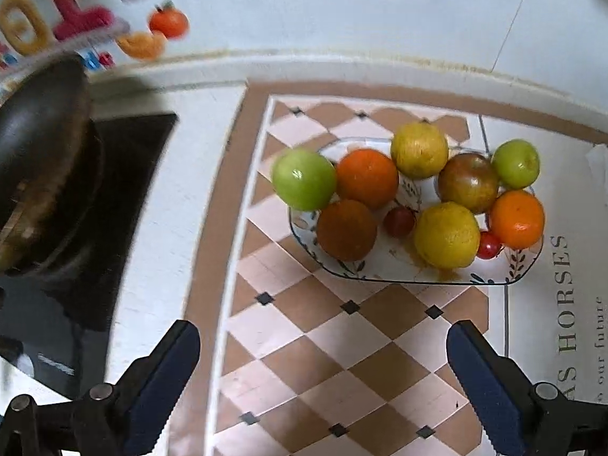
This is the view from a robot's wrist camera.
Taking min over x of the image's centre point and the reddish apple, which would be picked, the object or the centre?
The centre
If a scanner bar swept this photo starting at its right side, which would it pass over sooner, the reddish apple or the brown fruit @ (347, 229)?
The reddish apple
